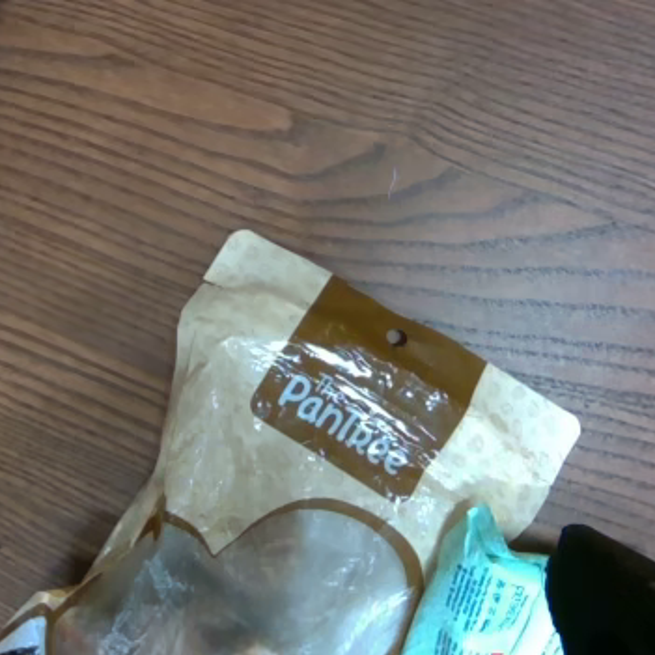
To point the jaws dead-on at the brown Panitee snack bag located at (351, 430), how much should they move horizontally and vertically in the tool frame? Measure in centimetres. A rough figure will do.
right 4, then down 6

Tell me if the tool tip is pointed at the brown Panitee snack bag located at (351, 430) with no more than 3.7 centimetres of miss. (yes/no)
no

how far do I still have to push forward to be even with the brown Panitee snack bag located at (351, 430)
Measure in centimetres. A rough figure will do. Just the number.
12

